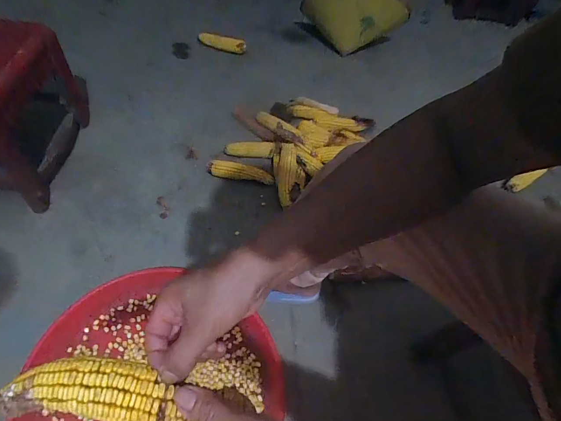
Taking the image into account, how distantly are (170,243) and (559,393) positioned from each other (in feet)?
2.373

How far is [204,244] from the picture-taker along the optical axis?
2.715ft

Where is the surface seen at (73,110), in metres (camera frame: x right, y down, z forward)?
(-0.628, -0.304, 0.910)

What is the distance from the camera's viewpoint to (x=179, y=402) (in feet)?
0.784

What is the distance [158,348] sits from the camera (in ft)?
0.903

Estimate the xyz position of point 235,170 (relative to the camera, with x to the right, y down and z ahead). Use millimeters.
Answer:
(-136, -118, 958)

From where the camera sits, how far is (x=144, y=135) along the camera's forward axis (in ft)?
3.378

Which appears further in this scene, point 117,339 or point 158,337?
point 117,339

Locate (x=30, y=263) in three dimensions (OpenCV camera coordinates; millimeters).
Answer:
(-628, 135, 742)

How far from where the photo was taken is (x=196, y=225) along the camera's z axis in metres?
0.853

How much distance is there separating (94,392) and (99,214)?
2.227 feet

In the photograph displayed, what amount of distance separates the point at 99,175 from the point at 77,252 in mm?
247

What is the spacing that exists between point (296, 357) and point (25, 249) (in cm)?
71.2

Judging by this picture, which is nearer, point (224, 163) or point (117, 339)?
point (117, 339)

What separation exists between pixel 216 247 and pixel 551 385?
650 millimetres

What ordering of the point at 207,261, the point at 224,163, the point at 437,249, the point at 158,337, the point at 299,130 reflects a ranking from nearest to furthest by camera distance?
the point at 158,337, the point at 437,249, the point at 207,261, the point at 224,163, the point at 299,130

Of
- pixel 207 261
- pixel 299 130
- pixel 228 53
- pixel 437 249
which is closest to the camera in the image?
pixel 437 249

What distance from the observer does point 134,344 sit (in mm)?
646

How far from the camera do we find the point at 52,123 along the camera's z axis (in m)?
0.939

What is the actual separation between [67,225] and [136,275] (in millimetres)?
262

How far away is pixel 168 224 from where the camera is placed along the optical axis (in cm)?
83.3

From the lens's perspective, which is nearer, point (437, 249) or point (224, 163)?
point (437, 249)

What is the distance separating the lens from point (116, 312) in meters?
0.672
